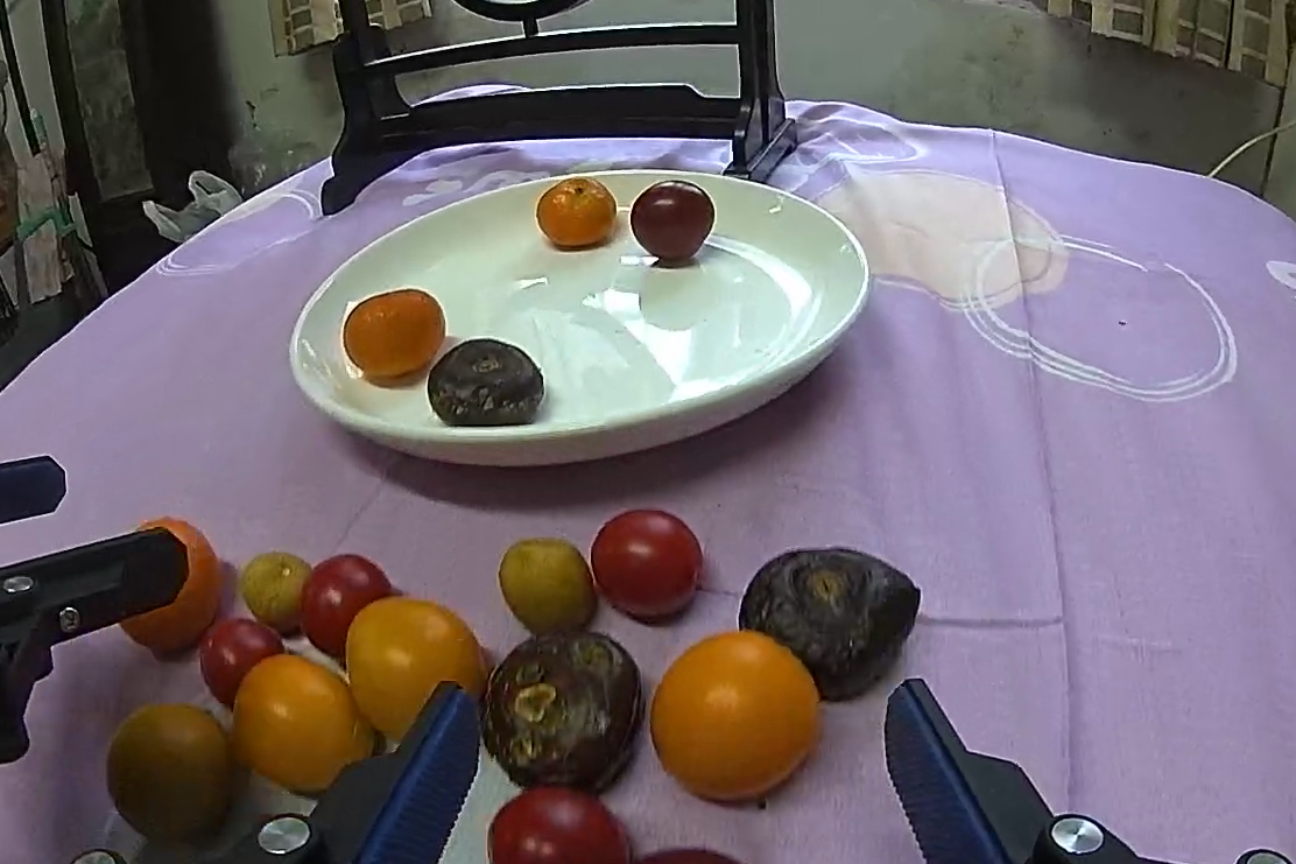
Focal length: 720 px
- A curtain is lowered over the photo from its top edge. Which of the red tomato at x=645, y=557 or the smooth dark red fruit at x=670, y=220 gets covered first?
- the smooth dark red fruit
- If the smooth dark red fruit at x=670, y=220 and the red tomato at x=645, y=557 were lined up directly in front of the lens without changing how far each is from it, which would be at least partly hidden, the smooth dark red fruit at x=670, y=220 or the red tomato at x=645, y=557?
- the smooth dark red fruit
